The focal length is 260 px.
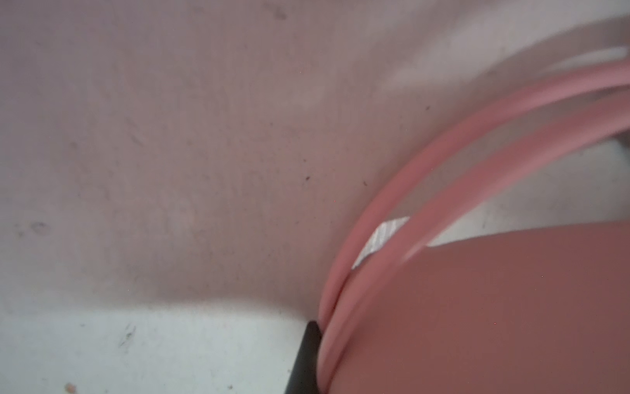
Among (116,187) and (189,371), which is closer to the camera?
(116,187)

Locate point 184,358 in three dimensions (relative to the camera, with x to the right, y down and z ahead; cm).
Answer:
(-5.0, 5.7, 10.3)

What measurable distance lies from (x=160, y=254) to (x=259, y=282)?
0.103 ft

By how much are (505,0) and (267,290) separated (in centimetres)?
10.1

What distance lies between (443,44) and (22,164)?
4.07 inches

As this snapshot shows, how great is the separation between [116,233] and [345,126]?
69 mm

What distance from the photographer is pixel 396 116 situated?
68 mm

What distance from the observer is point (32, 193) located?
0.066 meters

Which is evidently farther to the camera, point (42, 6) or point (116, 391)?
point (116, 391)

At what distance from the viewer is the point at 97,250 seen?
0.250 feet

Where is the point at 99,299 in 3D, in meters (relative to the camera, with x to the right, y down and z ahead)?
(-0.067, 0.030, 0.084)

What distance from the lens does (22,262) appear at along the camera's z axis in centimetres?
7.5

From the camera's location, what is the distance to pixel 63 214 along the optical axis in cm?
7.0

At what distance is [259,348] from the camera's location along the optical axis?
106 mm

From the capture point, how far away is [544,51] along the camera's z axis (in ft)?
0.211

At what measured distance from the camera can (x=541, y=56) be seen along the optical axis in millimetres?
65

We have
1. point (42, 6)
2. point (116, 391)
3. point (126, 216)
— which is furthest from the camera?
point (116, 391)

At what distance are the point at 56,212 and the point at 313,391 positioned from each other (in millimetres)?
78

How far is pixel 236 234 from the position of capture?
0.080 m

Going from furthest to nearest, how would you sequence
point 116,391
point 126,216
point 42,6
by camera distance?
point 116,391 → point 126,216 → point 42,6

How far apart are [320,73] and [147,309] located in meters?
0.088

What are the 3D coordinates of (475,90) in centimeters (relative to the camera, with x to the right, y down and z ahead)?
(4.3, -2.7, 6.7)

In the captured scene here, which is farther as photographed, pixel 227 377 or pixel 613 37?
pixel 227 377
